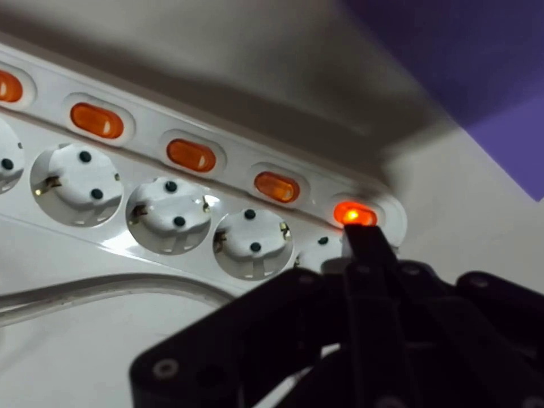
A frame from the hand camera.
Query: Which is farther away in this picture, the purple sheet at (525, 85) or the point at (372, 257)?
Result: purple sheet at (525, 85)
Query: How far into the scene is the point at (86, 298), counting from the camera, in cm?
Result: 24.6
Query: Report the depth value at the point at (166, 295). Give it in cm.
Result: 25.4
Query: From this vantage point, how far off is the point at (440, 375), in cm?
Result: 8.6
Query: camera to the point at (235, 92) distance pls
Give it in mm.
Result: 215
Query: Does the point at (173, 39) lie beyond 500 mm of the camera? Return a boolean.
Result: false
